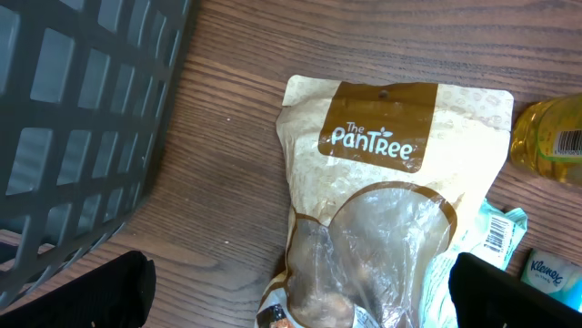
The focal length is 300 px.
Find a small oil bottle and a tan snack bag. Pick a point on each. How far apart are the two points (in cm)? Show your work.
Small oil bottle: at (546, 145), depth ≈ 19.9 cm
Tan snack bag: at (395, 148), depth ≈ 19.4 cm
Difference across the image ≈ 10.6 cm
Depth difference = 19.9 − 19.4 = 0.5 cm
Straight-line distance = √(difference across the image² + depth difference²) = √(10.6² + 0.5²) = 10.6 cm
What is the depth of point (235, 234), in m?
0.256
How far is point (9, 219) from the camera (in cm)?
10.8
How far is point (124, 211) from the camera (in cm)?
19.9
